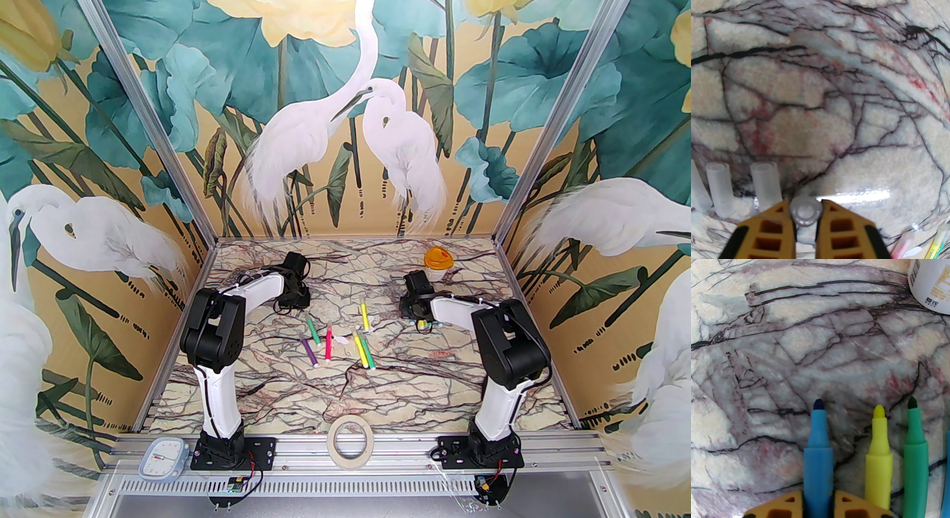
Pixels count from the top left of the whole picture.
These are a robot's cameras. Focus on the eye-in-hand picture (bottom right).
Question: Please report the distance between the lens and the blue pen at x=818, y=442. In centimetres, please. Roughly is fine. Just the number.
Answer: 9

Question: Estimate the depth separation of point x=753, y=302 relative to point x=907, y=423. In centimetres, please. Roughly is fine. Just the number.
Answer: 2

Question: Find the real distance, not the image one, between the blue pen at x=818, y=442 and point x=907, y=423. In centimetres, please. Roughly is fine. Just the number.
Answer: 5

Question: What's the range from the camera to point x=921, y=429? In centimetres, please. Roughly is fine. Just the number.
Answer: 9

Question: Now find how far point x=921, y=429 is from point x=803, y=275. In centimetres, please. Roughly is fine. Just the number.
Answer: 13

Question: What is the depth value of point x=780, y=399? In centimetres, please. Roughly is fine. Just the number.
Answer: 11

